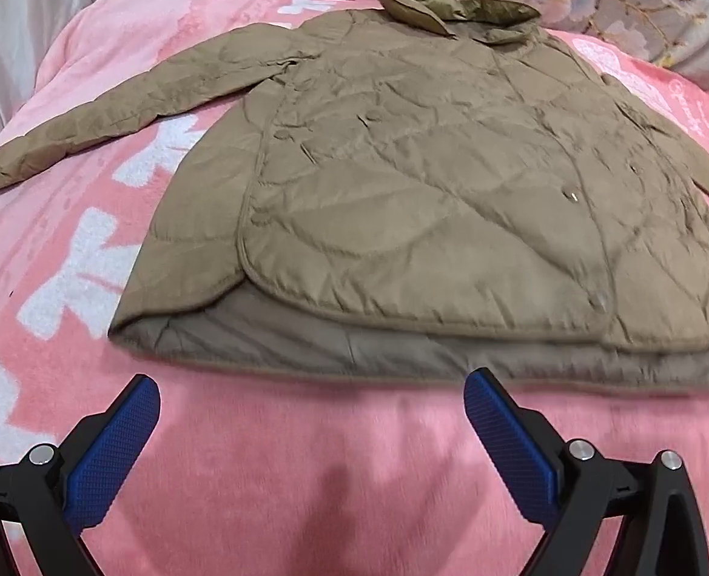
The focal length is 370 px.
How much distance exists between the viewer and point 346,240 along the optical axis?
0.203 metres

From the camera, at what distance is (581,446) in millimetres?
70

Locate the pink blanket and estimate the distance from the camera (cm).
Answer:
[249,477], 15.8 cm

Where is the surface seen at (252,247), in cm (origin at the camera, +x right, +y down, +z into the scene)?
(-5.7, -2.3, 20.3)

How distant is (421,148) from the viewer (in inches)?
9.94

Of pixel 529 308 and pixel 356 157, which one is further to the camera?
pixel 356 157

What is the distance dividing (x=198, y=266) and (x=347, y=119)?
179mm

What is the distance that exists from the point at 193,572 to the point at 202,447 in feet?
0.221

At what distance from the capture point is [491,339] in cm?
17.3

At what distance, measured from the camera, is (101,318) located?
19.7cm

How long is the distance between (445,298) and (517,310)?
3.8cm

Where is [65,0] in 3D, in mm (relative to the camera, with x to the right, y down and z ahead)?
(-510, -526, 366)

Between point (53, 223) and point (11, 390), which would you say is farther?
point (53, 223)

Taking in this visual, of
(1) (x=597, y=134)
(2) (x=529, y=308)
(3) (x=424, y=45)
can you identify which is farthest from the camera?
(3) (x=424, y=45)

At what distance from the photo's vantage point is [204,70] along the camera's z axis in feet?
1.166

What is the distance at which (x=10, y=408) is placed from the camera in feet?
0.492

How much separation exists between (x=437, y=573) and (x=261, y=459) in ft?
0.340

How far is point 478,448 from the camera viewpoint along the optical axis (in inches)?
6.72
